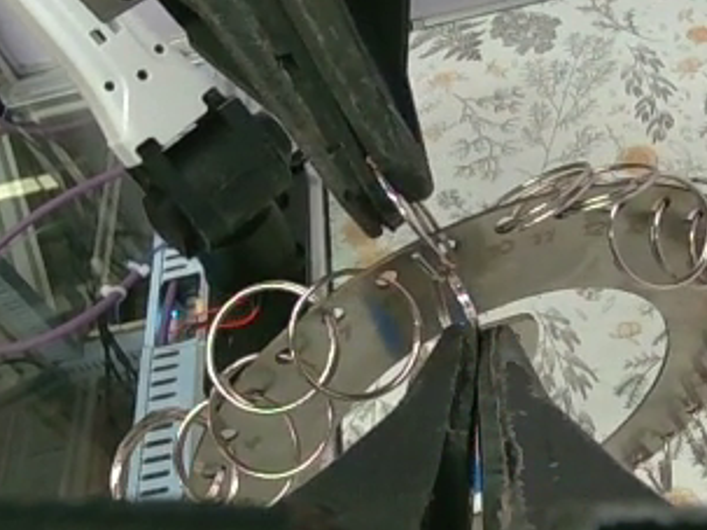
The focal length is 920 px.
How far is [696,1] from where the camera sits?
2.330ft

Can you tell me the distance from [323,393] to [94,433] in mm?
482

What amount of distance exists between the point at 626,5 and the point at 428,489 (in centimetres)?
72.2

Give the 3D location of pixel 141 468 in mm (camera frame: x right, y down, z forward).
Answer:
(-127, 123, 586)

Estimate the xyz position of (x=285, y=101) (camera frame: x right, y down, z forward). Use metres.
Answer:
(-0.010, -0.025, 0.144)

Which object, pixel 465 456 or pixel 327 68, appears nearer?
pixel 465 456

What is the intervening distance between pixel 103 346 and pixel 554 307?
30.9 centimetres

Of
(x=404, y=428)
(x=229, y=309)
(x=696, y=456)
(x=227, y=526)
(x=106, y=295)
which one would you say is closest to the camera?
(x=227, y=526)

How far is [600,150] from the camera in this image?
2.104 ft

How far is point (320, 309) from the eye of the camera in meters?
0.163

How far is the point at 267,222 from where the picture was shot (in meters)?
0.606

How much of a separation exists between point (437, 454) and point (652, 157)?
0.577 meters

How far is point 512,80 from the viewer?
0.709m

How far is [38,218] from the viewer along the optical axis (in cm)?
69.0

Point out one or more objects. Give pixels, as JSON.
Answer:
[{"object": "large flat shiny silver keyring", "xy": [631, 300]}]

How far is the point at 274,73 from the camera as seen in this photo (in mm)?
143

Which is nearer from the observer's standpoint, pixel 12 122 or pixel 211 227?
pixel 211 227

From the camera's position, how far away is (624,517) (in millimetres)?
33
